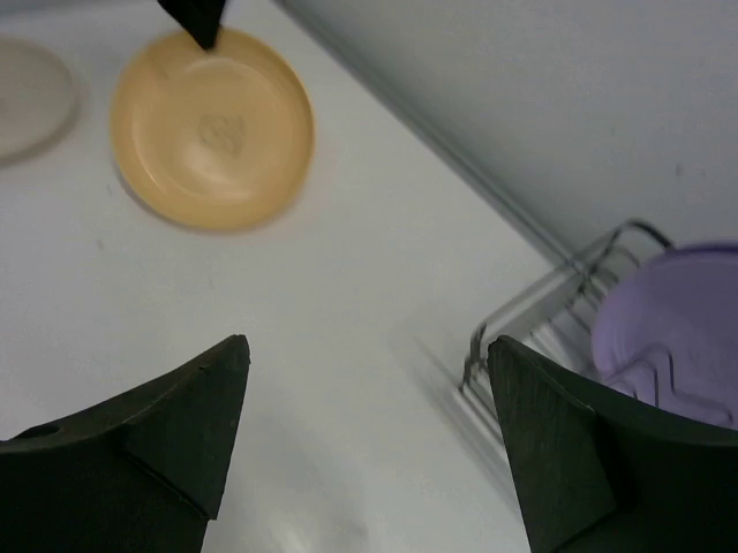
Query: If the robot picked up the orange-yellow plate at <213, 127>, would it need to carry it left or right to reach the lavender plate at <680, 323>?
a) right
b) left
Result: a
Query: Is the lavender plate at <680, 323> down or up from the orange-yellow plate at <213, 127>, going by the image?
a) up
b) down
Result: b
